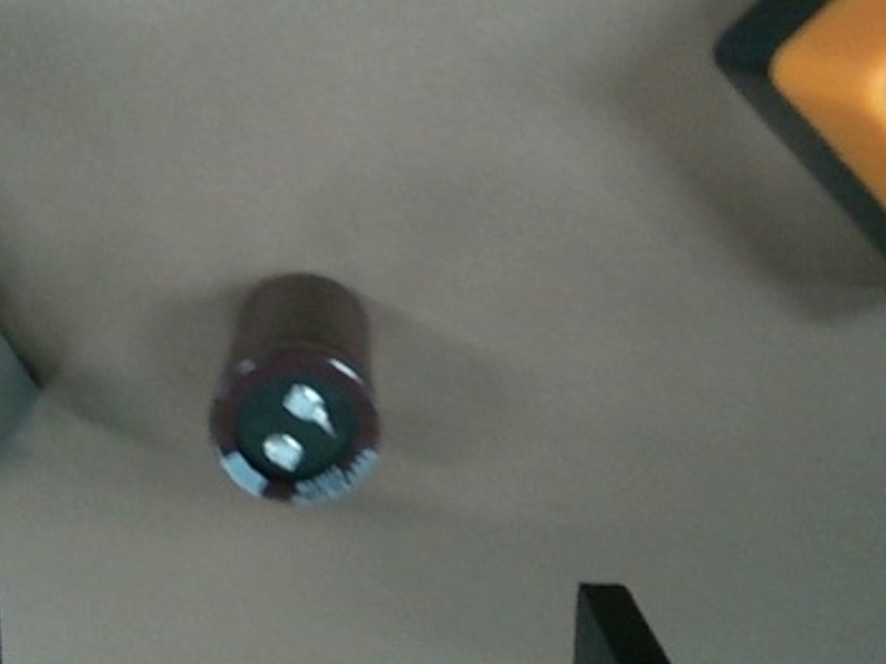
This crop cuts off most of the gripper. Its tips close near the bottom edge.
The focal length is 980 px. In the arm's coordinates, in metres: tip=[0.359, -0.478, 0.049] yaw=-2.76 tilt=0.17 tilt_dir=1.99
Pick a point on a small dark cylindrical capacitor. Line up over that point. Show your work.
Small dark cylindrical capacitor: at (294, 410)
Where the gripper would land: (301, 471)
Offset right in the picture ≈ 0.002 m
Offset up in the picture ≈ 0.036 m
Picture right, in the arm's axes = (cos(yaw), sin(yaw)) = (cos(-2.76), sin(-2.76)) = (-0.928, -0.372)
Picture up, in the arm's axes = (-sin(yaw), cos(yaw)) = (0.372, -0.928)
Move = offset right × picture right + offset up × picture up = 0.002 × (-0.928, -0.372) + 0.036 × (0.372, -0.928) = (0.012, -0.034) m
Target = tip + move = (0.359, -0.478) + (0.012, -0.034) = (0.371, -0.512) m
Length of the move = √(0.012² + (-0.034)²) = 0.036 m
Lined up already (within 0.02 m)? 0.036 ≥ 0.02, so no
